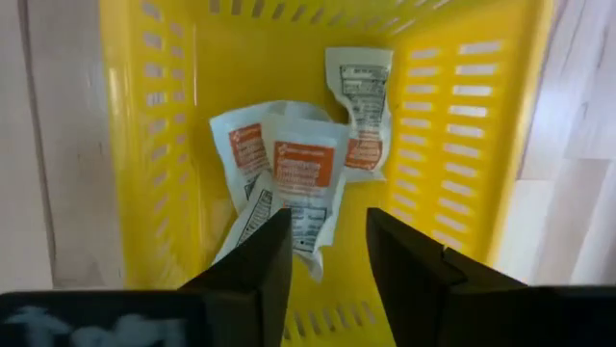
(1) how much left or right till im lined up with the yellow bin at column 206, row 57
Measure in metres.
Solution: 0.048 m left
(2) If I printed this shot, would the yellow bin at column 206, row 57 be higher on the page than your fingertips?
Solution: yes
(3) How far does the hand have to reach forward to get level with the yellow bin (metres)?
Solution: 0.027 m
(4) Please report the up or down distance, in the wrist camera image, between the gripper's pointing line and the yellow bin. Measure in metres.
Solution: 0.055 m up
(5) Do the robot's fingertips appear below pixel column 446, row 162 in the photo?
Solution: yes
